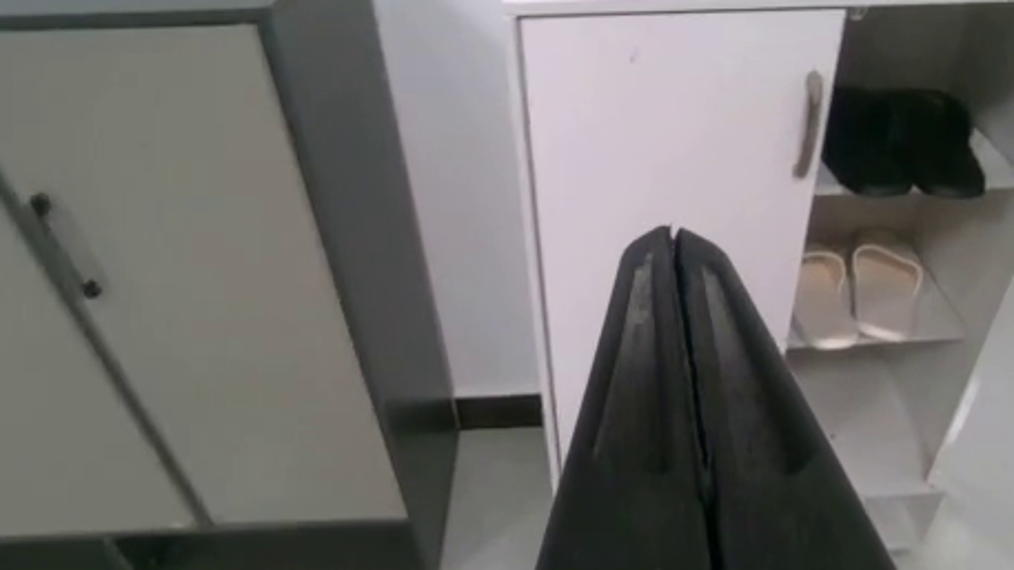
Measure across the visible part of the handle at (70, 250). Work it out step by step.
Physical size ≈ 10.4 cm
Edge pixels: (37, 193), (97, 296)
Size in the image = sqrt((97 - 37)^2 + (296 - 193)^2) = 119 px
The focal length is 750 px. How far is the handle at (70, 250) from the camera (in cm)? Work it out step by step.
Depth = focal length * physical size / size in the image = 750 * 10.4 / 119 = 65.5 cm
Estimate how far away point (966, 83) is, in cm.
82.9
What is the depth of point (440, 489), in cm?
106.4
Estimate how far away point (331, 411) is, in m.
0.787
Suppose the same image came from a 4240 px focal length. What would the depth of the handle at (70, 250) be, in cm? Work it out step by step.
Depth = focal length * physical size / size in the image = 4240 * 10.4 / 119 = 370.6 cm
